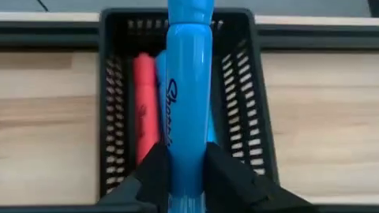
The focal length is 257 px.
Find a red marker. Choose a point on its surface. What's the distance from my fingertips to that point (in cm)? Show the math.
Where the fingertips would meet: at (187, 157), depth ≈ 11.0 cm
Red marker: at (145, 102), depth ≈ 21.1 cm
Ahead = object depth − fingertip depth = 21.1 − 11.0 = 10.1 cm
Right of the fingertips ≈ -2.6 cm
Down from the fingertips ≈ -2.7 cm
Total distance = √(ahead² + right² + down²) = √(10.1² + (-2.6)² + (-2.7)²) = 10.8 cm
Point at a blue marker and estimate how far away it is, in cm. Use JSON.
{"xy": [187, 86], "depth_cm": 9.0}
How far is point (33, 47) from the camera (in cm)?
22.8
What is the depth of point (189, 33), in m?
0.088
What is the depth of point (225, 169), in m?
0.078
